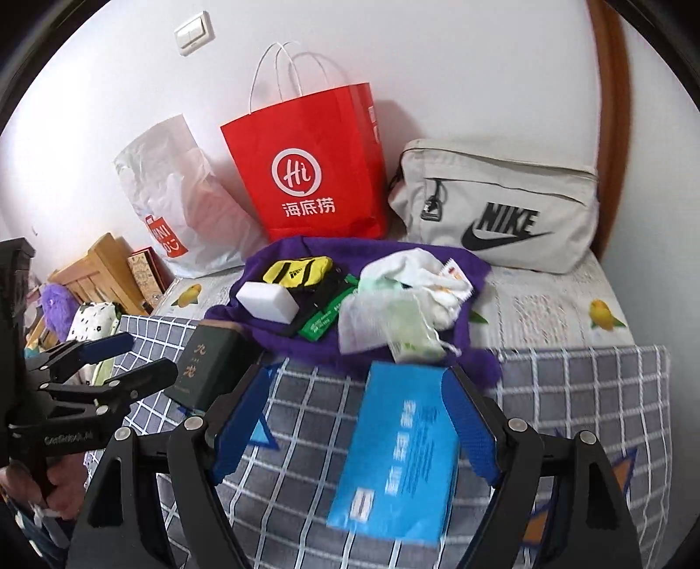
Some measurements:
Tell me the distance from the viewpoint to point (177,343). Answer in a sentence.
Measured from the camera, point (177,343) is 14.9 in away.

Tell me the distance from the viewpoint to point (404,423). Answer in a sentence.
Measured from the camera, point (404,423) is 7.8 in away.

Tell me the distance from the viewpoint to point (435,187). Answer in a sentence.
Measured from the camera, point (435,187) is 14.2 in away.

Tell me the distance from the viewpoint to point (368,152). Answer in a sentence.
Measured from the camera, point (368,152) is 14.1 in away.

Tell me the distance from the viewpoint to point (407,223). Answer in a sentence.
Measured from the camera, point (407,223) is 17.1 in away.

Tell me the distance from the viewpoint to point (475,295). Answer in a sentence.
Measured from the camera, point (475,295) is 12.3 in away.

